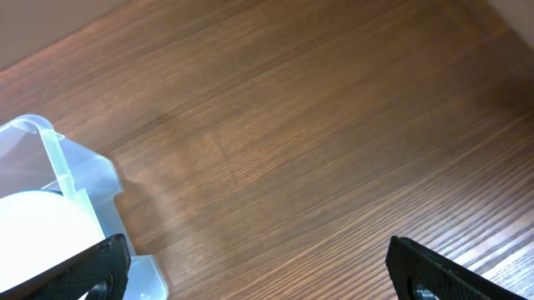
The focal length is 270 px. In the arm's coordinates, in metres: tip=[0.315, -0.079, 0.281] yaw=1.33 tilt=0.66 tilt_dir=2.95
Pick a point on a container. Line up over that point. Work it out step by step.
Container: pixel (82, 183)
Where the gripper would land: (272, 220)
Offset right in the image ≈ -0.214 m
Offset up in the image ≈ 0.040 m
Image right, in the arm's axes = (cos(yaw), sin(yaw)) = (cos(1.33), sin(1.33)) = (0.238, 0.971)
Image up, in the arm's axes = (-sin(yaw), cos(yaw)) = (-0.971, 0.238)
Move = offset right × image right + offset up × image up = -0.214 × (0.238, 0.971) + 0.040 × (-0.971, 0.238) = (-0.090, -0.198) m
Goal = tip + move = (0.315, -0.079) + (-0.090, -0.198) = (0.225, -0.277) m
Length of the move = √((-0.090)² + (-0.198)²) = 0.217 m
Lined up before moving (within 0.02 m)? 0.217 ≥ 0.02, so no
